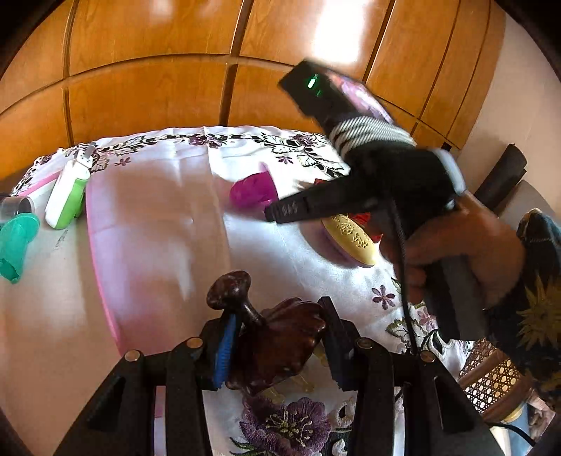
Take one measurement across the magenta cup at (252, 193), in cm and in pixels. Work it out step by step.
Real span ~ 3.1 cm
Edge pixels: (248, 176), (256, 205)
Span in pixels = sqrt((256 - 248)**2 + (205 - 176)**2) = 30 px
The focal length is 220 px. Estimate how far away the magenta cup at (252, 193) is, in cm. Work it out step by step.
Distance = focal length * real span / span in pixels = 220 * 3.1 / 30 = 22.7 cm
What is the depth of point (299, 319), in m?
0.096
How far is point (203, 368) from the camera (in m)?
0.065
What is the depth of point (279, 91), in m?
0.431
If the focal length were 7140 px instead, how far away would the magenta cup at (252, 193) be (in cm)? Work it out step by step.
Distance = focal length * real span / span in pixels = 7140 * 3.1 / 30 = 737.8 cm
